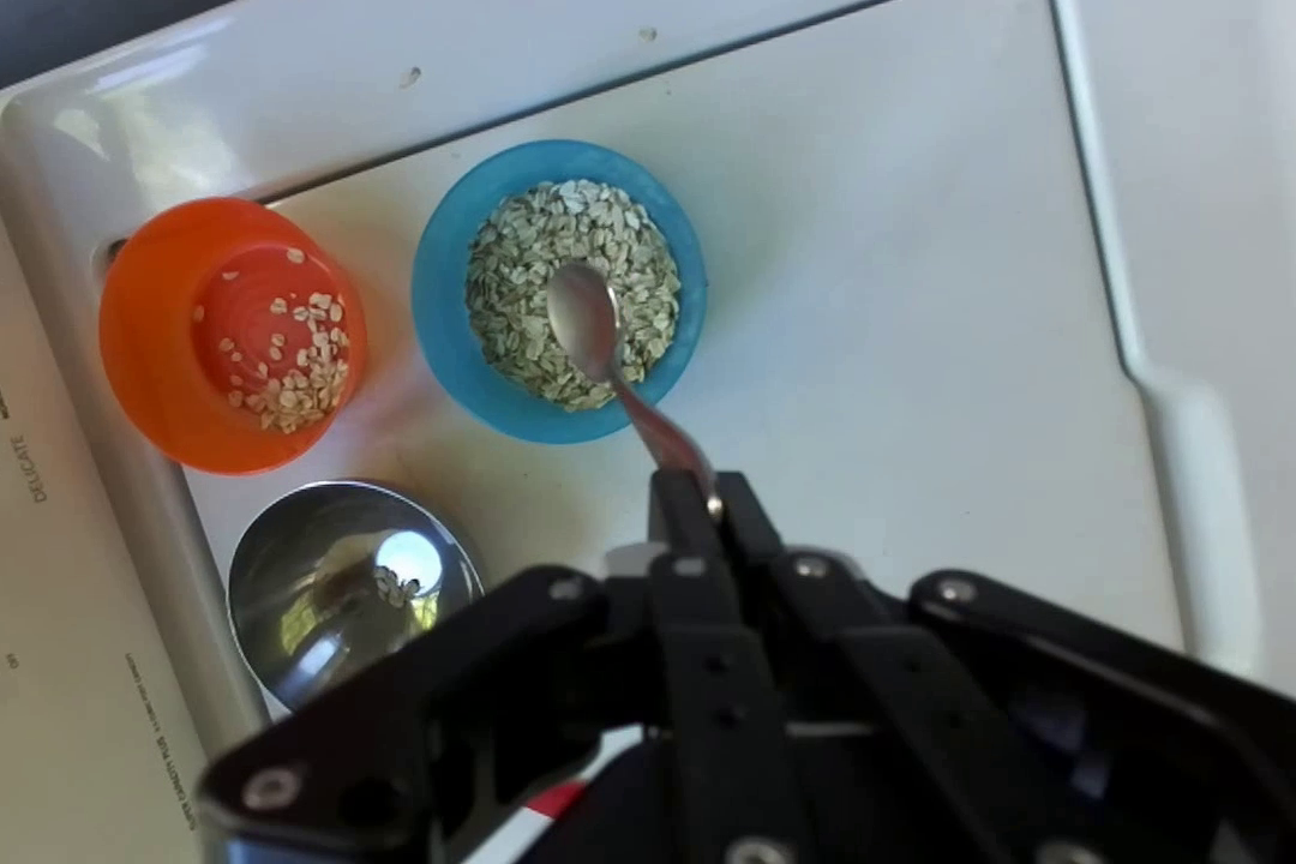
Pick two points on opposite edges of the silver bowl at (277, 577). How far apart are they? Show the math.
Actual size ≈ 10.0 cm
Opposite edges: (235, 637), (434, 516)
Size in the image = sqrt((434 - 235)^2 + (637 - 516)^2) = 233 px
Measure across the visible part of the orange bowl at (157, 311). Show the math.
Actual size ≈ 11.5 cm
Opposite edges: (138, 428), (316, 243)
Size in the image = sqrt((316 - 138)^2 + (428 - 243)^2) = 257 px
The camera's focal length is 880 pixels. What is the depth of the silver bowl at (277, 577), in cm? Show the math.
Depth = focal length * actual size / size in the image = 880 * 10.0 / 233 = 37.8 cm
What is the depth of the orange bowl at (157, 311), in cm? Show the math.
Depth = focal length * actual size / size in the image = 880 * 11.5 / 257 = 39.4 cm
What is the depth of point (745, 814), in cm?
7.3
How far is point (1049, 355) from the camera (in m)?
0.363
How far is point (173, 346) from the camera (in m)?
0.421
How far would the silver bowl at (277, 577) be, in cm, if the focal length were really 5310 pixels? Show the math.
Depth = focal length * actual size / size in the image = 5310 * 10.0 / 233 = 227.9 cm
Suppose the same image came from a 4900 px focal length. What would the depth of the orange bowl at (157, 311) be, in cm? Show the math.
Depth = focal length * actual size / size in the image = 4900 * 11.5 / 257 = 219.3 cm
